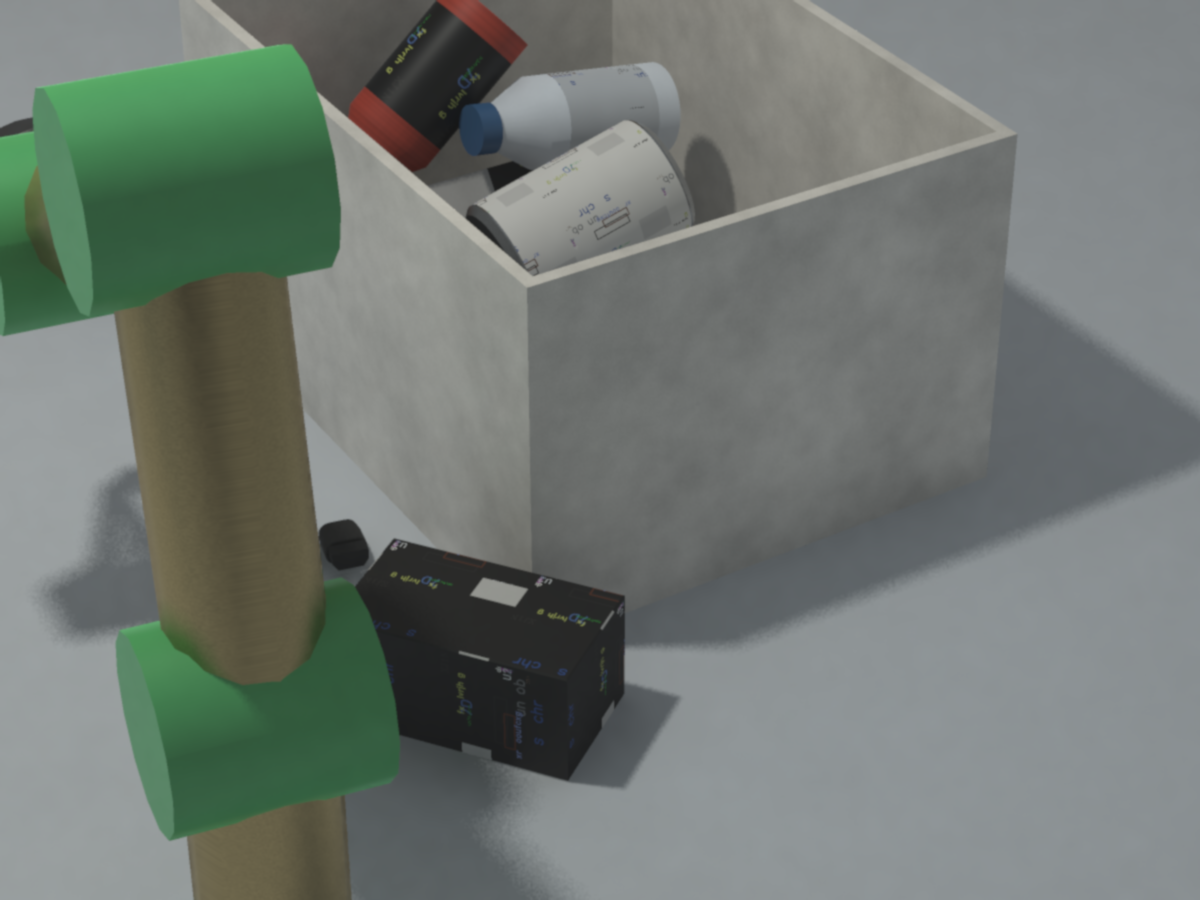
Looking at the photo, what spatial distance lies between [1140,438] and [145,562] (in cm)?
57.6

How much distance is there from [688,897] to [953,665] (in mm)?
226

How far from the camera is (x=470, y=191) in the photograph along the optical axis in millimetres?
1716

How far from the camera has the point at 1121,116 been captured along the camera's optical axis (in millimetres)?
2007

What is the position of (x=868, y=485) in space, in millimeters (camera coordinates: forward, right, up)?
(1591, 148, -20)

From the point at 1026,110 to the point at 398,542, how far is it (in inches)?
28.61

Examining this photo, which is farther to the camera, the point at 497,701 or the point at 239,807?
the point at 497,701

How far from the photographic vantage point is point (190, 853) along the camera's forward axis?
3.914 ft

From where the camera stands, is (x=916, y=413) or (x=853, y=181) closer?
(x=853, y=181)

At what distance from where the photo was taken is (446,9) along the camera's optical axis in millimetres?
1680

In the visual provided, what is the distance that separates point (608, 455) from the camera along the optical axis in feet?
4.831

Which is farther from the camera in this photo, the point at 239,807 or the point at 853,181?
the point at 853,181

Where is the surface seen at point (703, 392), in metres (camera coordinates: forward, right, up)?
(1.487, 0.053, 0.030)

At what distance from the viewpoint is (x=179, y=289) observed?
1.050 m

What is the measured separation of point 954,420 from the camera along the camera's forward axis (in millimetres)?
1603

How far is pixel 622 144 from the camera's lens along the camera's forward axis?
158.4 centimetres

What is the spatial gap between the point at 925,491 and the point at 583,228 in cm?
24.6

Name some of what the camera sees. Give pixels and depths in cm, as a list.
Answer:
- bottle (570, 112): 168.4 cm
- can (588, 201): 156.7 cm
